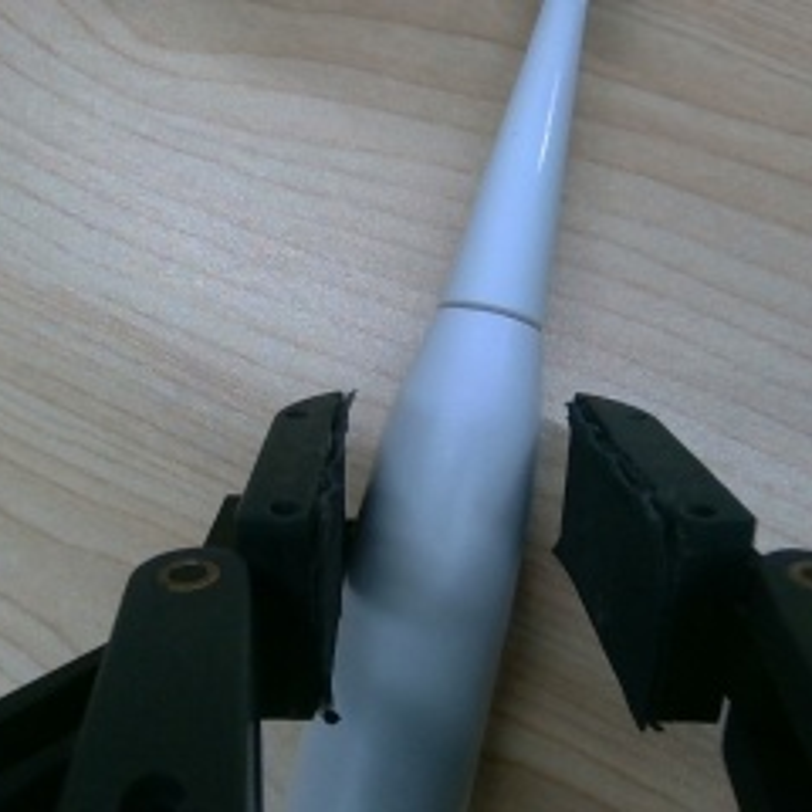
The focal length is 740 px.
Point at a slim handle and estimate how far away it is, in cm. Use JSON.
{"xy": [515, 221], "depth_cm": 10.9}
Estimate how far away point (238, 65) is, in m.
0.13
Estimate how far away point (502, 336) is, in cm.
9.3
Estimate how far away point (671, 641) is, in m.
0.07
